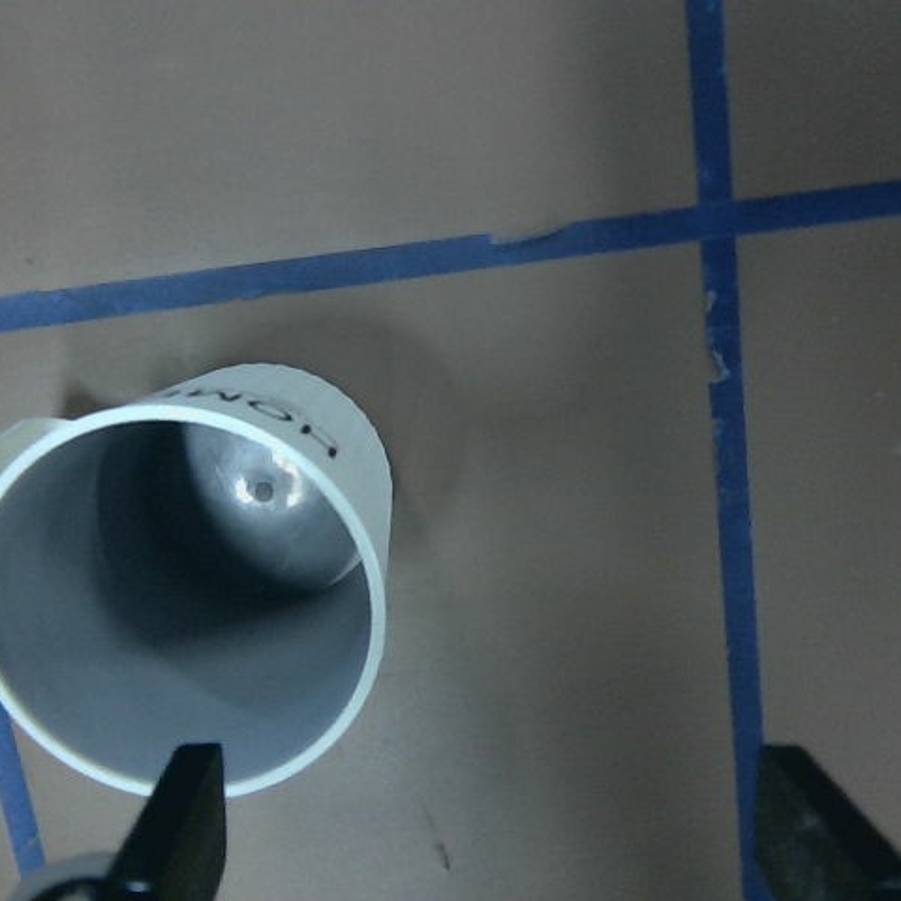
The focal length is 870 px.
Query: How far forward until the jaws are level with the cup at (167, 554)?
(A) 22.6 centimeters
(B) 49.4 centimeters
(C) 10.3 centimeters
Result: C
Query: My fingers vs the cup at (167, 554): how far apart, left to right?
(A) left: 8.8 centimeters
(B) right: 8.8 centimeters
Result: A
